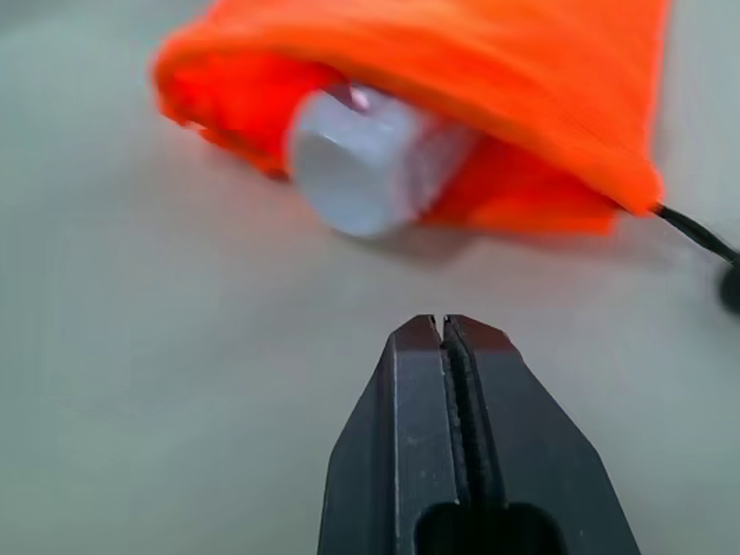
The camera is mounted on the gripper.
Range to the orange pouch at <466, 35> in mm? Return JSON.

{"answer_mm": 132}

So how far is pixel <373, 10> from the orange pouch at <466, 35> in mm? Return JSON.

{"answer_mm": 24}

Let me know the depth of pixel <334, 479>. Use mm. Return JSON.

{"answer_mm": 60}

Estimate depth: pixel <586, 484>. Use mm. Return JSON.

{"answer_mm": 59}

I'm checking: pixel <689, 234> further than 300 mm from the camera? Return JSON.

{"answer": false}

